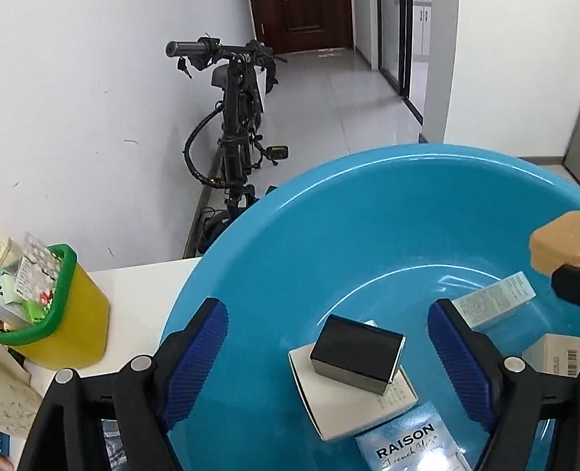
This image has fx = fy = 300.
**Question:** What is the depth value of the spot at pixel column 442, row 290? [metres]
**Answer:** 0.23 metres

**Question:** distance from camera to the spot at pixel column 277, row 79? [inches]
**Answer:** 108 inches

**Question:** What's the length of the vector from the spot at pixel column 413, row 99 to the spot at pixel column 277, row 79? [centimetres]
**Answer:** 141 centimetres

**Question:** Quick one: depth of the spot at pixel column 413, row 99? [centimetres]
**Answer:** 201 centimetres

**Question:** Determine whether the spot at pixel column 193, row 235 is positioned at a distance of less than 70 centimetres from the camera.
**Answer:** no

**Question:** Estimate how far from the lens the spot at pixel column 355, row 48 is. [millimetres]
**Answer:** 3209 millimetres

